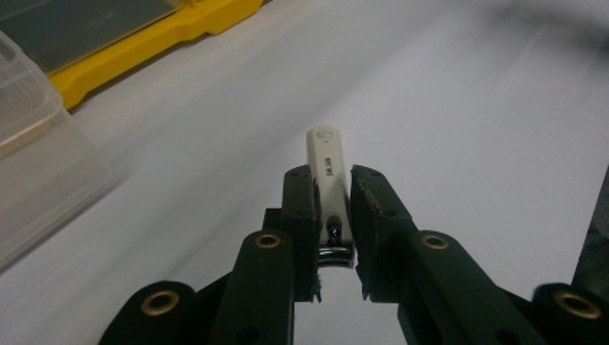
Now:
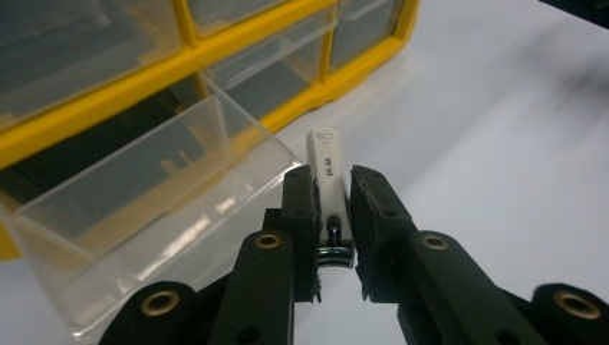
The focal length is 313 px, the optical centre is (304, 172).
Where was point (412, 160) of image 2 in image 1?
[307, 99]
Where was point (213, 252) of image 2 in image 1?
[22, 225]
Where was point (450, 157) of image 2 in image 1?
[352, 95]
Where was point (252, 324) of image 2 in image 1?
on the gripper
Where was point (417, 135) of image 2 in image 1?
[315, 72]
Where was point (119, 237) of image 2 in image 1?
out of view
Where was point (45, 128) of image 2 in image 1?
out of view
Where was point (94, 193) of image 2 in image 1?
out of view
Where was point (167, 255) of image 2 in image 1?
out of view
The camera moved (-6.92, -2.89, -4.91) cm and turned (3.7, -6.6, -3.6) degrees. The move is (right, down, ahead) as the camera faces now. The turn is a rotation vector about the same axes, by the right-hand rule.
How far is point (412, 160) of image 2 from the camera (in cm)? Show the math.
In image 1: (307, 99)
Lens distortion: small
Without the rotation = (307, 99) rotated by (-3.7, 6.6, 3.6) degrees = (347, 121)
Parallax in x = 347 - 412 = -65 px
Pixels from centre = 347 - 304 = 43 px
Depth = (focal length * move right - pixels from centre * move ahead) / parallax = (313 * (-6.92) - 43 * (-4.91)) / (-65) = (-2165.96 - (-211.13)) / (-65) = -1954.83 / (-65) = 30.1 cm
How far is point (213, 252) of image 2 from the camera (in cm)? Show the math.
In image 1: (22, 225)
Lens distortion: small
Without the rotation = (22, 225) rotated by (-3.7, 6.6, 3.6) degrees = (76, 225)
Parallax in x = 76 - 213 = -137 px
Pixels from centre = 76 - 304 = -228 px
Depth = (focal length * move right - pixels from centre * move ahead) / parallax = (313 * (-6.92) - (-228) * (-4.91)) / (-137) = (-2165.96 - 1119.48) / (-137) = -3285.44 / (-137) = 24.0 cm
